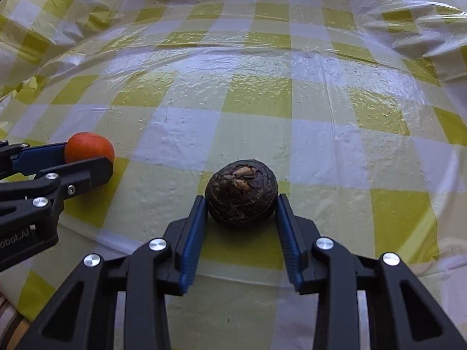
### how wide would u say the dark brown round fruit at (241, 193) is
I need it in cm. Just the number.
3.9

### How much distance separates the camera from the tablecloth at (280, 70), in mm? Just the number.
216

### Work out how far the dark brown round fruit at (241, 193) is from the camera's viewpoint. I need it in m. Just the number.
0.109

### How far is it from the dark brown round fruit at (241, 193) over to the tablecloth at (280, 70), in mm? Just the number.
151

